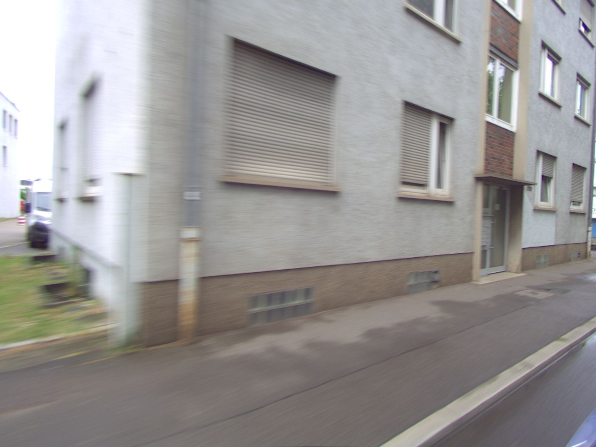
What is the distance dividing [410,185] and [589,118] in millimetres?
10942

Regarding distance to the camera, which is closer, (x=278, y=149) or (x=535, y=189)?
(x=278, y=149)

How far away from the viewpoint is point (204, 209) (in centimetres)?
414

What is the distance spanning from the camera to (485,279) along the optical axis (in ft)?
26.3

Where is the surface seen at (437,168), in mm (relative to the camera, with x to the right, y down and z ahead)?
(2709, -1016, 7025)

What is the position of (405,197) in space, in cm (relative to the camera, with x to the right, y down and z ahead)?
(187, -44, 632)

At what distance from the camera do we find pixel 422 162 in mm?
6710

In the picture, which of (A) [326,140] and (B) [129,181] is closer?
(B) [129,181]

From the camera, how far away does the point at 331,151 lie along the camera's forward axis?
5.35m

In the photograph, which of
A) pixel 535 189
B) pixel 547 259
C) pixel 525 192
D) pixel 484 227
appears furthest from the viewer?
pixel 547 259

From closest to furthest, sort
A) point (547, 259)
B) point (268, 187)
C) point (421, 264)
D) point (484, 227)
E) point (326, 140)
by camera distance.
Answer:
point (268, 187) → point (326, 140) → point (421, 264) → point (484, 227) → point (547, 259)

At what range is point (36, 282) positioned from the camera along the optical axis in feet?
22.1

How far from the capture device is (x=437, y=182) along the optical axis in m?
7.05

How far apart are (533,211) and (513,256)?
143 centimetres

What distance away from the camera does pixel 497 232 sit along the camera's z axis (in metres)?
8.79

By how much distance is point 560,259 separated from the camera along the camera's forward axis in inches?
445

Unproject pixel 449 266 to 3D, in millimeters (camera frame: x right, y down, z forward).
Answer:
(3022, 830, 7273)

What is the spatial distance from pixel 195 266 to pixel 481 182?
6.54 metres

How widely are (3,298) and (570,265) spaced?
13630mm

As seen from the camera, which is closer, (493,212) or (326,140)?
(326,140)

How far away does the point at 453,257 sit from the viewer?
737 cm

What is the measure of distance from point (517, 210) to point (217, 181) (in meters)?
8.34

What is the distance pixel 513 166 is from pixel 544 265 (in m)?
3.29
